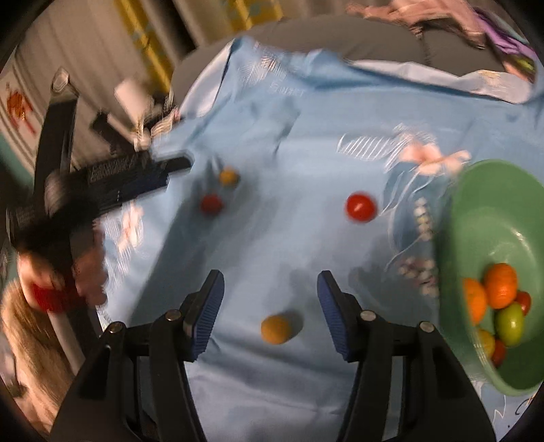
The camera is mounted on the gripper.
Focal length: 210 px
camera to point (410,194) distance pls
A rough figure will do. 17 cm.
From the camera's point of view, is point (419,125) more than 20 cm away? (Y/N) Y.
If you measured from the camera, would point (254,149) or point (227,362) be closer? Point (227,362).
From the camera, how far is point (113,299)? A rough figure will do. 23 cm.
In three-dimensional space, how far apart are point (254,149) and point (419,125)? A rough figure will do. 27 cm.
